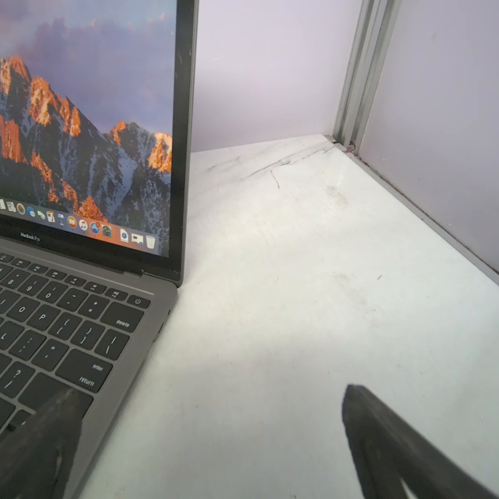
(1) Please estimate the fingertips' distance from the laptop at <9, 298>. [metres] A rough figure will do. Digits only.
Solution: 0.19
